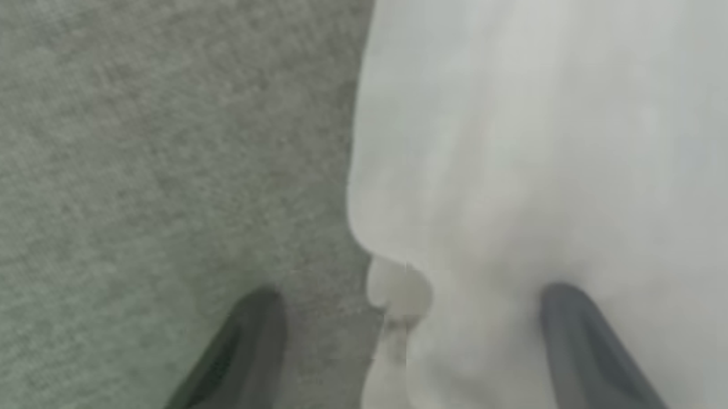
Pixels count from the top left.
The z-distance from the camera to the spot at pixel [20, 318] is 4 in.
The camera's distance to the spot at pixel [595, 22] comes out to 4 in.
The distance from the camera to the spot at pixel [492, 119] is 4 in.
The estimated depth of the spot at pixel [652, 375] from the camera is 4 in.
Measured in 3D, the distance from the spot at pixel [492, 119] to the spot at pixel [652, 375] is 2 in.
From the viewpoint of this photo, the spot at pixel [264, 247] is 4 in away.
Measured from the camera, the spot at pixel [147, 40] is 3 in away.
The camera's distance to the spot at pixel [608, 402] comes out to 3 in.
